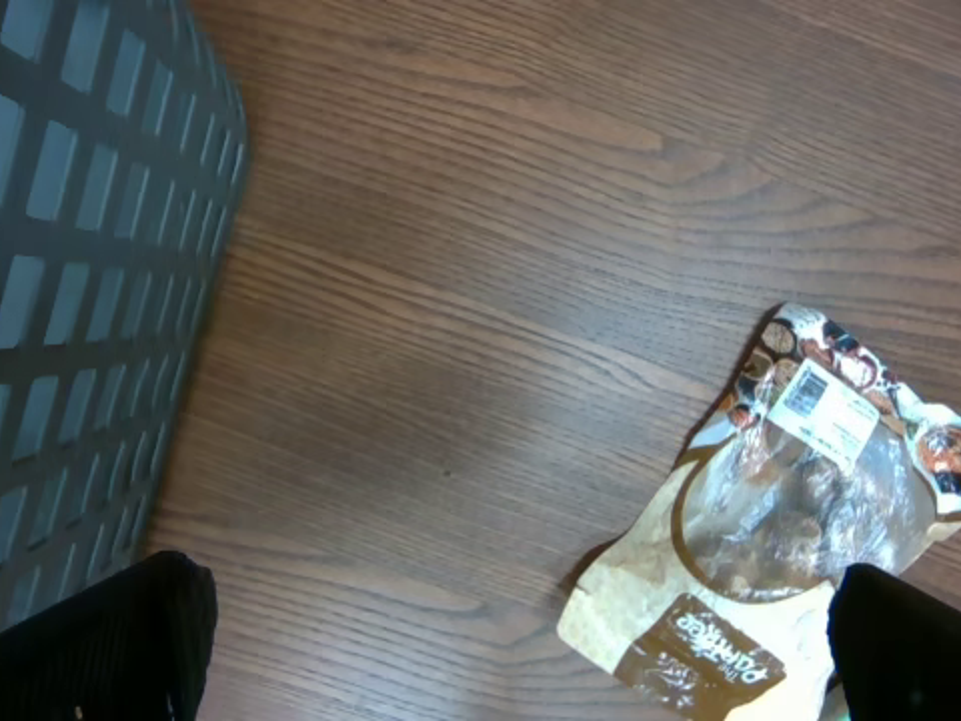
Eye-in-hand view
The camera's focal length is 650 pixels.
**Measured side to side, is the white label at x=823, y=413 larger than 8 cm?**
no

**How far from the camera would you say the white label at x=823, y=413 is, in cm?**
34.6

